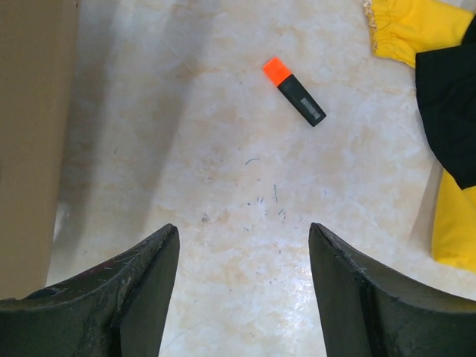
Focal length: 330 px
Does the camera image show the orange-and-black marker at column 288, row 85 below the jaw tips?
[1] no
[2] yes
[1] no
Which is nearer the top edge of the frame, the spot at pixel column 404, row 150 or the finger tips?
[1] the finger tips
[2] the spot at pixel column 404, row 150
[2] the spot at pixel column 404, row 150
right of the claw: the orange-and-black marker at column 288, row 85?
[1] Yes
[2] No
[1] Yes
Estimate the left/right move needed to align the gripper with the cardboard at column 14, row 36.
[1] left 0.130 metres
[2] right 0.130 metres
[1] left 0.130 metres
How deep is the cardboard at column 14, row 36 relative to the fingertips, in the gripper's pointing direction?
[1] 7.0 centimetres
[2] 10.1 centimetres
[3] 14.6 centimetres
[2] 10.1 centimetres
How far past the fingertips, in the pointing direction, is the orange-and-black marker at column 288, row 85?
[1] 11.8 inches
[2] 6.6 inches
[1] 11.8 inches
